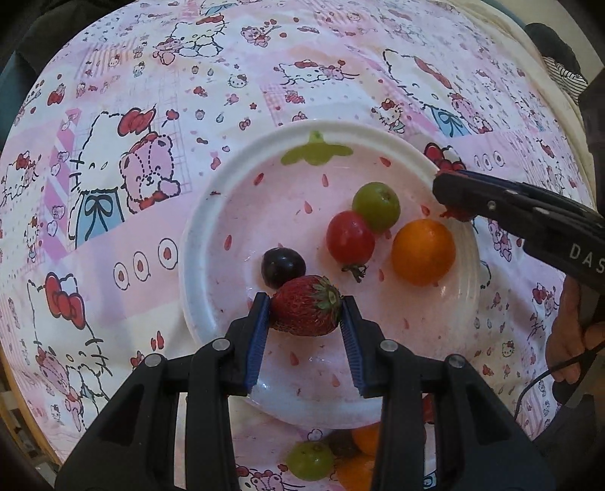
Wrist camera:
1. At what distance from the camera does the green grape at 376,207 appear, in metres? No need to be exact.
0.14 m
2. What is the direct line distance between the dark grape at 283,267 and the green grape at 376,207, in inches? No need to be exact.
3 in
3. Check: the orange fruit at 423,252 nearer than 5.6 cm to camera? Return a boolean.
False
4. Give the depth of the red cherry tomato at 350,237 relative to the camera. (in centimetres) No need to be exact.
13 cm
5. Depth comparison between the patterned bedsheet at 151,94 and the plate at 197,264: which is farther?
The patterned bedsheet
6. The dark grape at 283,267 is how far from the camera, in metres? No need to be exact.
0.13 m
